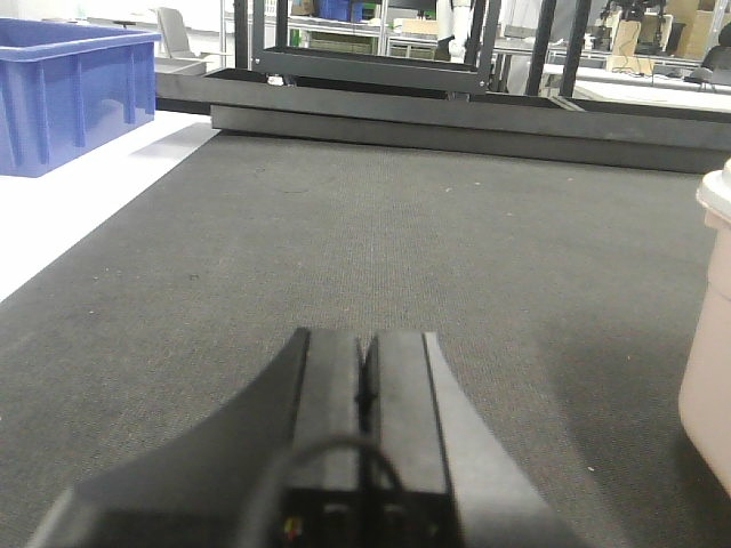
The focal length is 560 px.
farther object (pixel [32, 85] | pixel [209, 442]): pixel [32, 85]
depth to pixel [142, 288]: 44.3 cm
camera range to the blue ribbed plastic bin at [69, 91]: 77.7 cm
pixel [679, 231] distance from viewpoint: 68.2 cm
